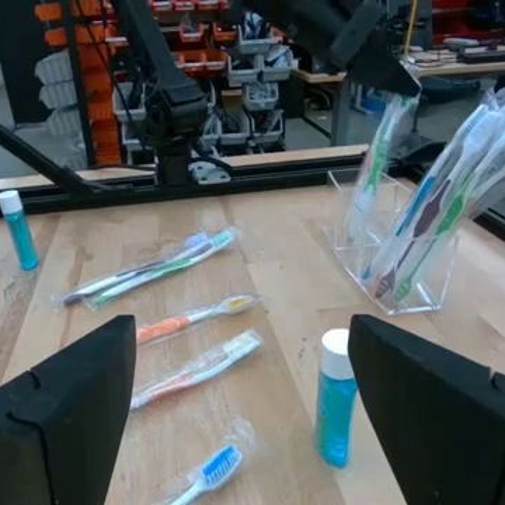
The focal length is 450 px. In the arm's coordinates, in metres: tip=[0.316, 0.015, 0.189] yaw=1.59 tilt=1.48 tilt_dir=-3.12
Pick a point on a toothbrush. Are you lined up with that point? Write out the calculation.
Toothbrush: at (219, 467)
Spot straight below the gripper: below the image
Gap right in the image ≈ -0.012 m
Gap up in the image ≈ 0.107 m
Image right, in the arm's axes = (cos(yaw), sin(yaw)) = (cos(1.59), sin(1.59)) = (-0.019, 1.000)
Image up, in the arm's axes = (-sin(yaw), cos(yaw)) = (-1.000, -0.019)
Move = gap right × image right + gap up × image up = -0.012 × (-0.019, 1.000) + 0.107 × (-1.000, -0.019) = (-0.107, -0.014) m
New position = tip + move = (0.316, 0.015) + (-0.107, -0.014) = (0.209, 0.001) m
Distance to move = √((-0.107)² + (-0.014)²) = 0.108 m
Lined up (within 0.02 m)? 0.108 ≥ 0.02, so no
